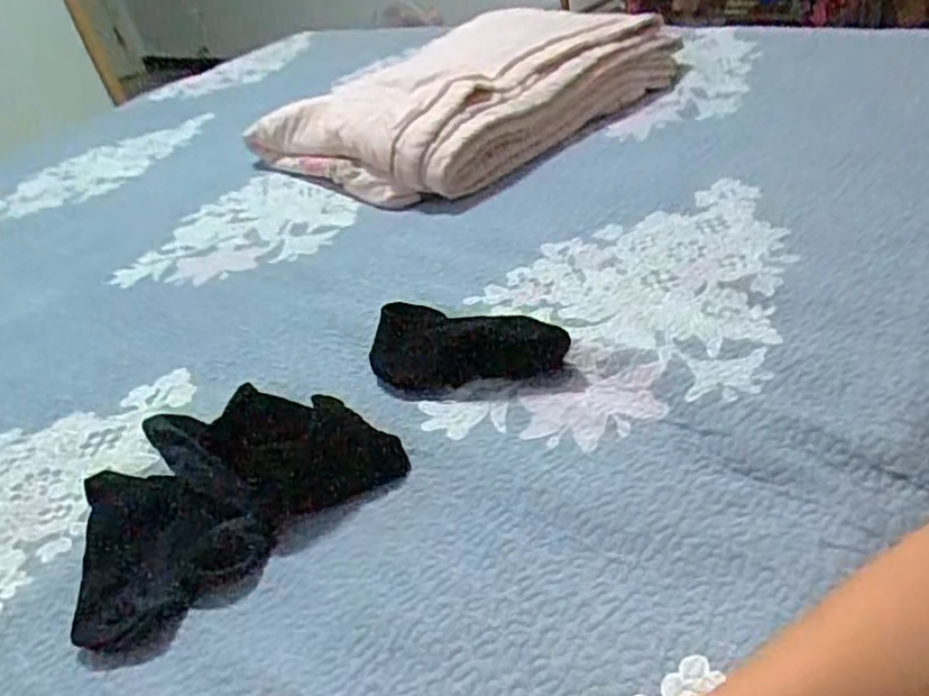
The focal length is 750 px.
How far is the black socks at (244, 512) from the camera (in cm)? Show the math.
Edge pixels: (72, 643), (398, 436)
True size ≈ 26.9 cm
Size in pixels = √((398 - 72)² + (643 - 436)²) = 386 px
Depth = focal length · true size / size in pixels = 750 · 26.9 / 386 = 52.3 cm
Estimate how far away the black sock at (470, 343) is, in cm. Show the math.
Edge pixels: (373, 343), (564, 365)
True size ≈ 15.8 cm
Size in pixels = √((564 - 373)² + (365 - 343)²) = 192 px
Depth = focal length · true size / size in pixels = 750 · 15.8 / 192 = 61.7 cm
